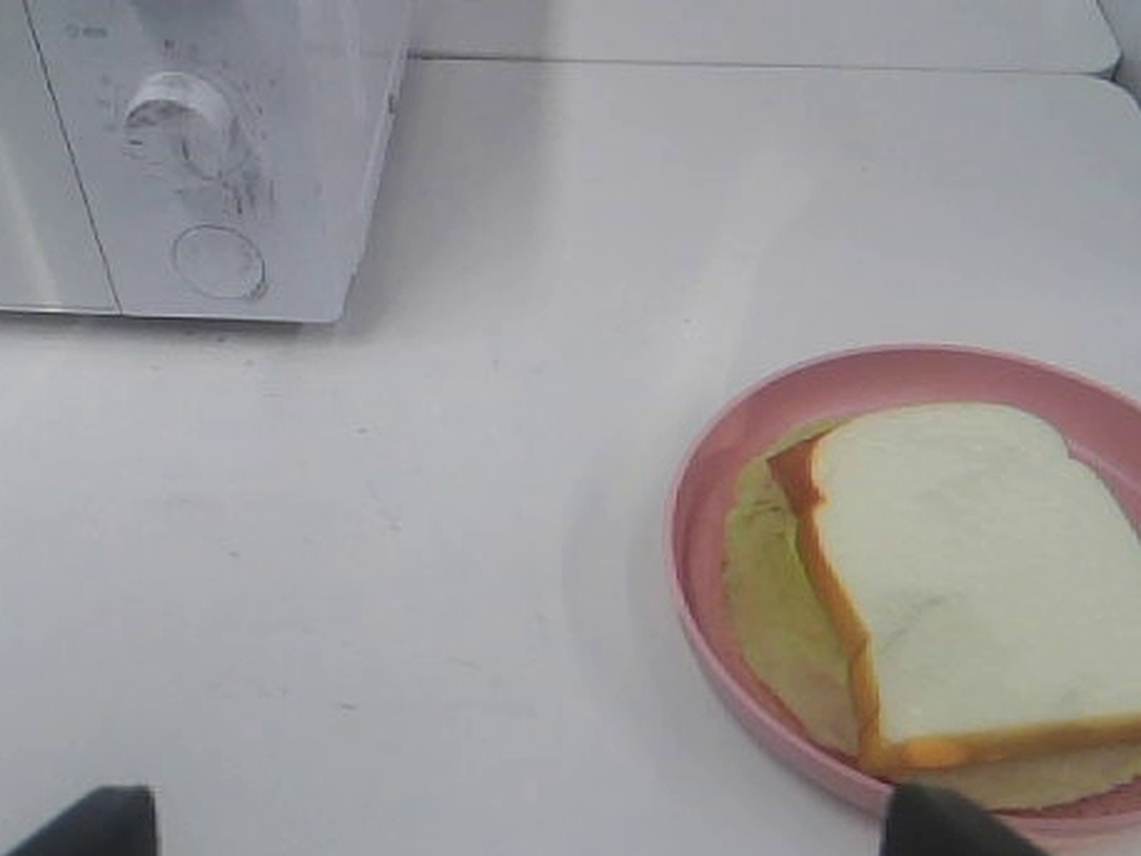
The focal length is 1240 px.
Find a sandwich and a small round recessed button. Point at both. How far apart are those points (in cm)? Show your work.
Sandwich: pixel (952, 600), depth ≈ 38.1 cm
Small round recessed button: pixel (218, 263), depth ≈ 49.9 cm
Offset in the image plane ≈ 28.3 cm
Depth offset = 49.9 - 38.1 = 11.8 cm
Total distance = √(offset in the image plane² + depth offset²) = √(28.3² + 11.8²) = 30.7 cm
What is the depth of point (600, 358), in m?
0.529
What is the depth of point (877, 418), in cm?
43.2
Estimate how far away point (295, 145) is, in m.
0.455
